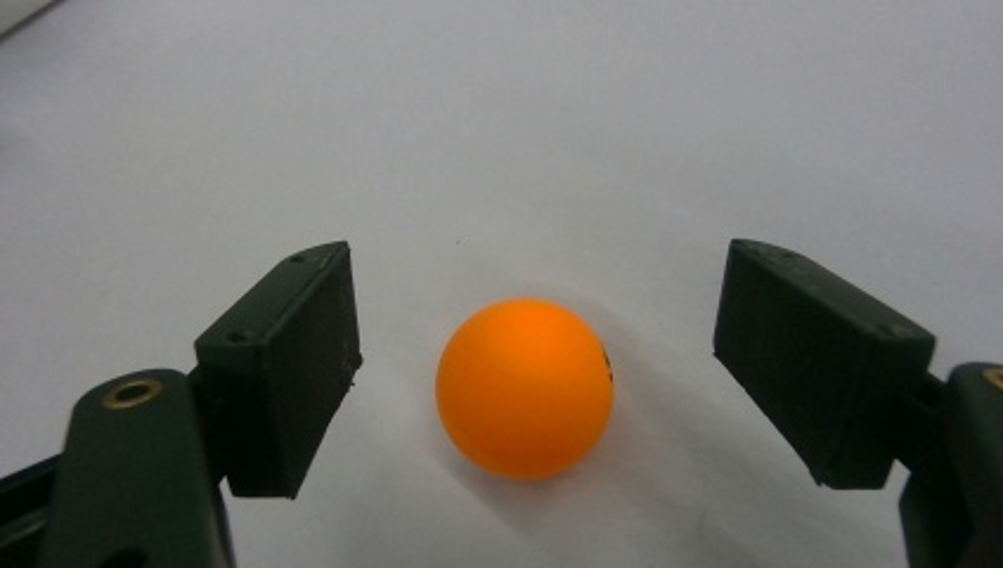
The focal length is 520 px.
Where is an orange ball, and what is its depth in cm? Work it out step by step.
Position in the image: (523, 384)
Edge pixels: (525, 299), (525, 479)
Size in the image = 479 − 299 = 180 px
True size ≈ 3.8 cm
Depth = focal length × true size / size in the image = 520 × 3.8 / 180 = 11.0 cm
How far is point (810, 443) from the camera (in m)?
0.078
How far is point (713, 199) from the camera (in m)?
0.157
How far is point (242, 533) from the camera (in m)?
0.129
